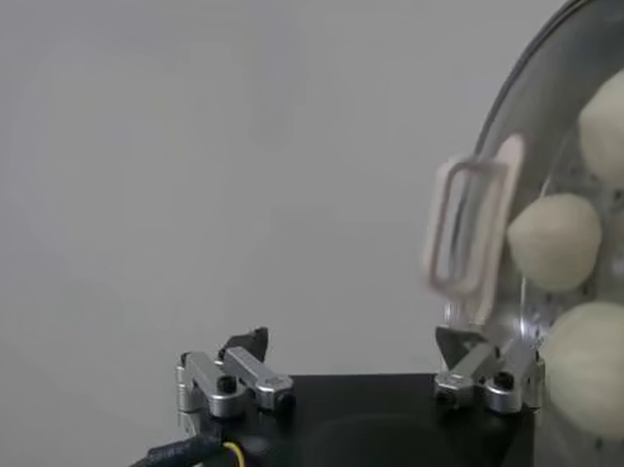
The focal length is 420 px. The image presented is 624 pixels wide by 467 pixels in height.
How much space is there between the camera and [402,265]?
0.584 m

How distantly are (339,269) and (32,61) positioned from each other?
0.515 meters

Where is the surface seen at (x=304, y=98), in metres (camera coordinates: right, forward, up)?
(-0.010, 0.569, 0.183)

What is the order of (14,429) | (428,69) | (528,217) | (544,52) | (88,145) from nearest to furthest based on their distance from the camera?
(544,52)
(528,217)
(428,69)
(88,145)
(14,429)

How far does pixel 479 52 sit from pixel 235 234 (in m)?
0.414

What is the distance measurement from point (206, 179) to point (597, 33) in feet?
1.538

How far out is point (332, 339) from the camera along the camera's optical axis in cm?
59.7

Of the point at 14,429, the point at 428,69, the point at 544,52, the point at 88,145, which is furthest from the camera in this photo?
the point at 14,429

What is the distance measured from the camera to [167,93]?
58.1 centimetres

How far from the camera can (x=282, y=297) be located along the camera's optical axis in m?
0.596

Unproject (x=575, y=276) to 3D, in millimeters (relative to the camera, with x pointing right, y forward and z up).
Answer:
(191, 292, -31)

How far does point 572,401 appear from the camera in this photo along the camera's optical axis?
0.766 feet

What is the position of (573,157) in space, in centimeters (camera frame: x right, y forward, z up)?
(20.8, 32.0, 6.0)

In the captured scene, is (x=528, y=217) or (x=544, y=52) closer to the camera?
(x=544, y=52)

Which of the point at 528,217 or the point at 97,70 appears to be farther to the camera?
the point at 97,70

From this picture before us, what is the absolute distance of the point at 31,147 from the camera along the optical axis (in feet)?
1.977

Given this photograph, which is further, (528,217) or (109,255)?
(109,255)

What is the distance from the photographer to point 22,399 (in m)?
0.633

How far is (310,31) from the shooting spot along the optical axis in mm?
559

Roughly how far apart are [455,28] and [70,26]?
1.719 feet

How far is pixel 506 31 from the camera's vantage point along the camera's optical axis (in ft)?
1.793

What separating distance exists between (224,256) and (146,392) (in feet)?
0.769
